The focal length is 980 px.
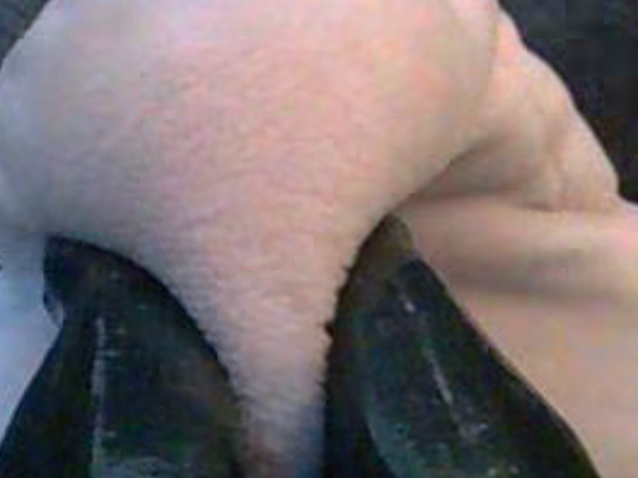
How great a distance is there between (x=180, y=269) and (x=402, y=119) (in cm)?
2.2

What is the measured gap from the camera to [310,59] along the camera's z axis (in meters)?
0.075

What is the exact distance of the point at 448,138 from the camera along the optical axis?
3.45 inches

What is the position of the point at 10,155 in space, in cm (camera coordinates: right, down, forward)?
(-2.7, -0.7, 8.3)

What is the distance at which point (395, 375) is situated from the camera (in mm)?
66

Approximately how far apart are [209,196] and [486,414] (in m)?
0.025

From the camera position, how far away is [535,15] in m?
0.186

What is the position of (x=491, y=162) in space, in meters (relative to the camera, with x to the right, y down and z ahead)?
(0.019, -0.009, 0.115)

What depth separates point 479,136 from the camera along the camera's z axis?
0.105 metres

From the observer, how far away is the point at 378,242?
0.077 metres

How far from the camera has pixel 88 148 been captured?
7.5cm

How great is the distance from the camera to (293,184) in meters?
0.073

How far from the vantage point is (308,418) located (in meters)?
0.071

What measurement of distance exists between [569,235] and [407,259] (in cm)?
6.0

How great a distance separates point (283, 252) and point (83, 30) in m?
0.027

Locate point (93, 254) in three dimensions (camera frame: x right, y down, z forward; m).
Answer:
(-0.018, 0.001, 0.076)
